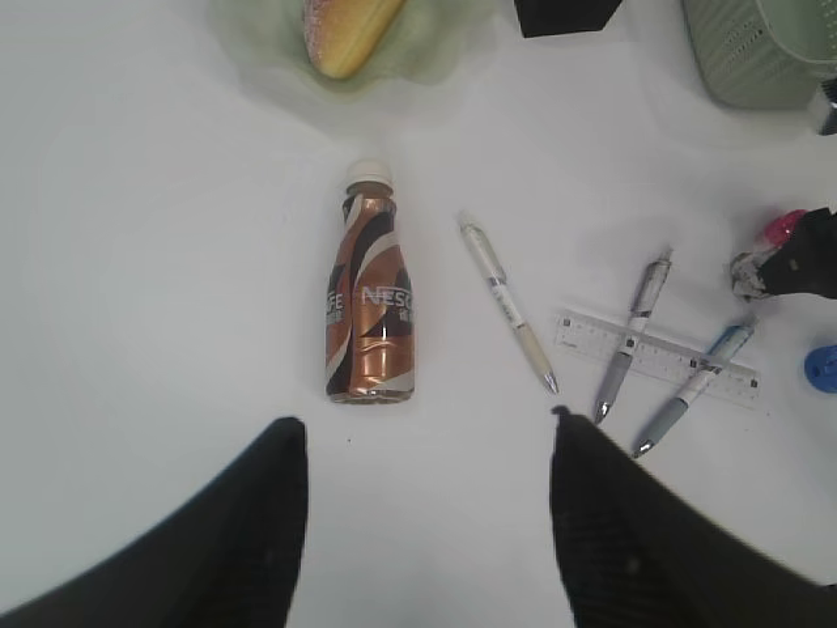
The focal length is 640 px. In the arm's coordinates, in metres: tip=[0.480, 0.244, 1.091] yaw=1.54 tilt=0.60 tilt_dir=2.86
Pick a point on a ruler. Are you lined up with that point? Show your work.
Ruler: pixel (589, 336)
Spot straight below the gripper: (341, 439)
Gap right in the image ≈ 0.180 m
Gap up in the image ≈ 0.077 m
Image right, in the arm's axes = (cos(yaw), sin(yaw)) = (cos(1.54), sin(1.54)) = (0.031, 1.000)
Image up, in the arm's axes = (-sin(yaw), cos(yaw)) = (-1.000, 0.031)
Move = gap right * image right + gap up * image up = 0.180 * (0.031, 1.000) + 0.077 * (-1.000, 0.031) = (-0.071, 0.182) m
Goal = tip + move = (0.480, 0.244) + (-0.071, 0.182) = (0.409, 0.426) m
Length of the move = sqrt((-0.071)^2 + 0.182^2) = 0.195 m
Lined up (within 0.02 m)? 0.195 >= 0.02, so no
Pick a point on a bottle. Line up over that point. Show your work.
Bottle: pixel (370, 349)
Spot straight below the gripper: (341, 439)
Gap right in the image ≈ 0.012 m
Gap up in the image ≈ 0.054 m
Image right, in the arm's axes = (cos(yaw), sin(yaw)) = (cos(1.54), sin(1.54)) = (0.031, 1.000)
Image up, in the arm's axes = (-sin(yaw), cos(yaw)) = (-1.000, 0.031)
Move = gap right * image right + gap up * image up = 0.012 * (0.031, 1.000) + 0.054 * (-1.000, 0.031) = (-0.054, 0.014) m
Goal = tip + move = (0.480, 0.244) + (-0.054, 0.014) = (0.426, 0.258) m
Length of the move = sqrt((-0.054)^2 + 0.014^2) = 0.056 m
Lined up already (within 0.02 m)? 0.056 >= 0.02, so no
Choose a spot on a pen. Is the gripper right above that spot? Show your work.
Pen: pixel (475, 238)
Spot straight below the gripper: (341, 439)
Gap right in the image ≈ 0.092 m
Gap up in the image ≈ 0.145 m
Image right, in the arm's axes = (cos(yaw), sin(yaw)) = (cos(1.54), sin(1.54)) = (0.031, 1.000)
Image up, in the arm's axes = (-sin(yaw), cos(yaw)) = (-1.000, 0.031)
Move = gap right * image right + gap up * image up = 0.092 * (0.031, 1.000) + 0.145 * (-1.000, 0.031) = (-0.142, 0.096) m
Goal = tip + move = (0.480, 0.244) + (-0.142, 0.096) = (0.338, 0.340) m
Length of the move = sqrt((-0.142)^2 + 0.096^2) = 0.171 m
Lined up (within 0.02 m)? 0.171 >= 0.02, so no
